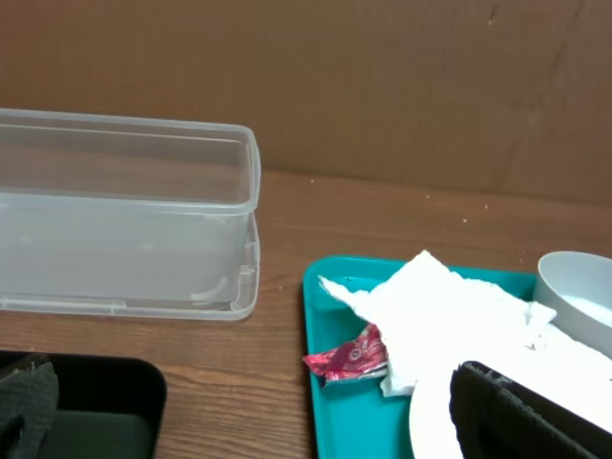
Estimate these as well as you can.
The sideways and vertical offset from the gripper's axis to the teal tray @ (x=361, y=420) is 68 mm right and 157 mm down.
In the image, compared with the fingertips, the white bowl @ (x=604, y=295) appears higher.
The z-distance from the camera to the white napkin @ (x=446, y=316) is 333 mm.
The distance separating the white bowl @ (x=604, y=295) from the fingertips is 431 mm.
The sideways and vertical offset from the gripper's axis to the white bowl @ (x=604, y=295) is 322 mm right and 148 mm down.
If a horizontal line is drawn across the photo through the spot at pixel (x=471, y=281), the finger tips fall below it.
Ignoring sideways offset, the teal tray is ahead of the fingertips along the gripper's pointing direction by 117 mm.
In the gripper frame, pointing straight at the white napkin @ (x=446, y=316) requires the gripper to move down.
